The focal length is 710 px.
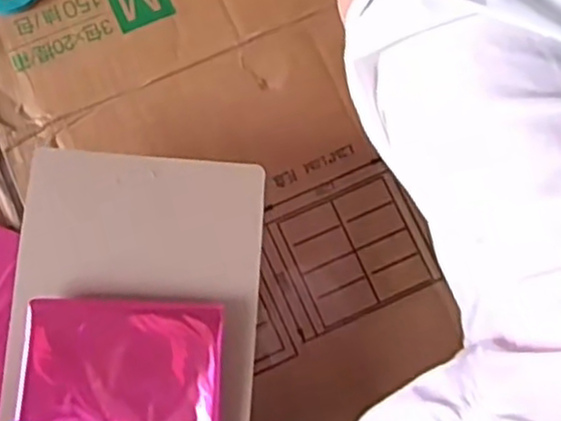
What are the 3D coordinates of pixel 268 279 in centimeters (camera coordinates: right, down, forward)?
(-0.9, 3.6, 39.8)

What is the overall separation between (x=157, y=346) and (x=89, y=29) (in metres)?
0.182

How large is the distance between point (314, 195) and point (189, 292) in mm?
103

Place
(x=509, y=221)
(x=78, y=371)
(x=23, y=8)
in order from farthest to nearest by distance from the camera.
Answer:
(x=23, y=8), (x=78, y=371), (x=509, y=221)

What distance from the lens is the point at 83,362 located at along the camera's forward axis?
0.322 metres

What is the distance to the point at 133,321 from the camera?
325 millimetres

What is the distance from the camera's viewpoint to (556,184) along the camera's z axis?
236 mm

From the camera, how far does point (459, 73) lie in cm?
25.7

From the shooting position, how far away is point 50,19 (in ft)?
1.248

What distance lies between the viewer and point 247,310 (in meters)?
0.340

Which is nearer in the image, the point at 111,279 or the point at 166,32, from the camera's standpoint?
the point at 111,279

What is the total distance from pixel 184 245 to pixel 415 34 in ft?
0.473

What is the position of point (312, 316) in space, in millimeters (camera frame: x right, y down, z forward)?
(15, 55, 402)

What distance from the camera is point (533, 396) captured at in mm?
232

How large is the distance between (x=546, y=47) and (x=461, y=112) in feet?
0.110

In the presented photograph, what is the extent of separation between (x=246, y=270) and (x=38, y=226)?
10.1cm

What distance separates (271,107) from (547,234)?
19.6cm

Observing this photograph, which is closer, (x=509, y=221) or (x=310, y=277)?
(x=509, y=221)

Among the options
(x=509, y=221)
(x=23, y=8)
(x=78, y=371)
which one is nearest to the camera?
(x=509, y=221)

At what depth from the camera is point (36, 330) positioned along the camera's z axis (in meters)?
0.316

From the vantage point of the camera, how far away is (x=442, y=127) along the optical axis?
0.875 ft

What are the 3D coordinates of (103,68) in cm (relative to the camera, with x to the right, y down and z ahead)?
(-10.0, -8.0, 38.4)
